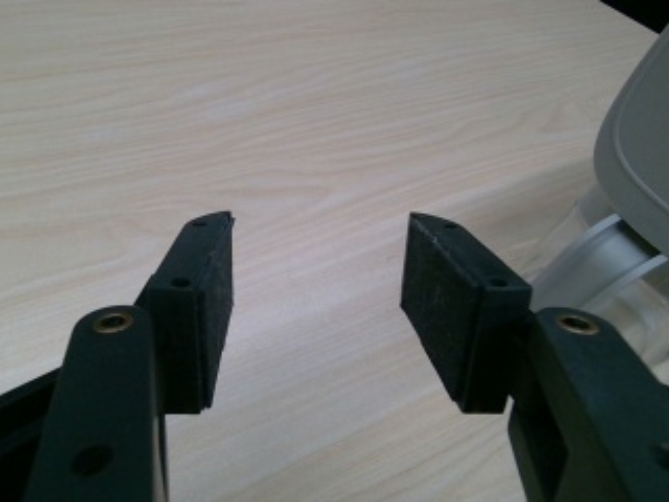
Compare the depth of the surface at (97,283) and the surface at (49,70). Which is farther?
Answer: the surface at (49,70)
How far does the camera sit from the surface at (632,122)?
Answer: 155 mm
Distance between the surface at (632,122) and the surface at (49,70) please
Answer: 338 mm
Find the real distance, not the image one, between the surface at (379,93) and the surface at (475,47).
Answer: 151 mm
